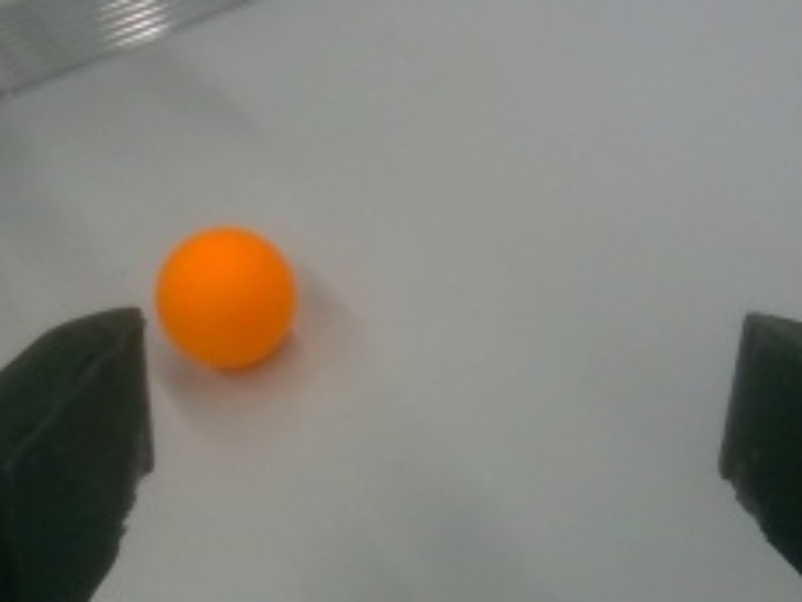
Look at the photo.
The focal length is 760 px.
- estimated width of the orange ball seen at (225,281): 0.038 m
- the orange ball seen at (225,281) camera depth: 0.207 m
